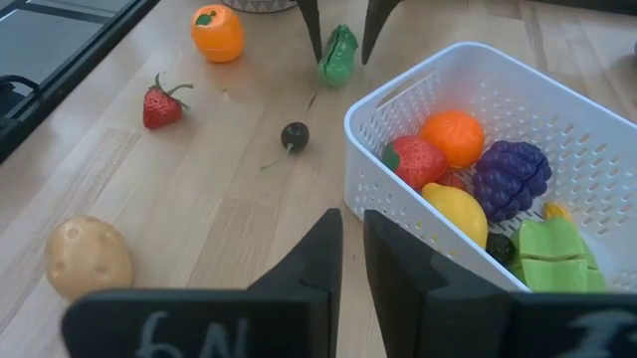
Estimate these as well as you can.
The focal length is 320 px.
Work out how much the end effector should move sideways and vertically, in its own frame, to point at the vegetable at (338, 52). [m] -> Right 0.010 m, up 0.059 m
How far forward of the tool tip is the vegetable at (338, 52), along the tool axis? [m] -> 0.246 m
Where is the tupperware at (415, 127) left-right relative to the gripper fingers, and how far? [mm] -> Right 71 mm
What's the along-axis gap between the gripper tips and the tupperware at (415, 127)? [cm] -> 17.1 cm
